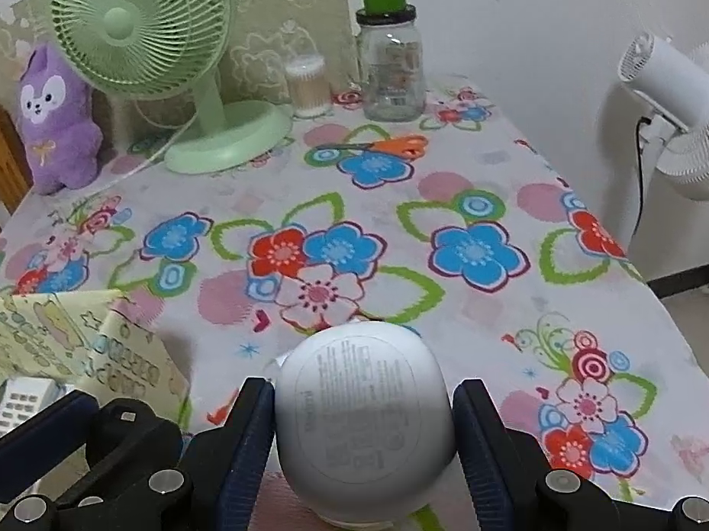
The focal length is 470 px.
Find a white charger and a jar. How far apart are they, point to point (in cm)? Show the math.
White charger: at (360, 395), depth ~ 10.9 cm
Jar: at (390, 43), depth ~ 49.5 cm
Gap in the image plane ~ 29.4 cm
Depth gap = 49.5 - 10.9 = 38.6 cm
Straight-line distance = sqrt(gap in the image plane**2 + depth gap**2) = sqrt(29.4**2 + 38.6**2) = 48.5 cm
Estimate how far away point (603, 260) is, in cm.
34.6
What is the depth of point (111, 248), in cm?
44.3
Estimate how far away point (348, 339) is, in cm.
11.9
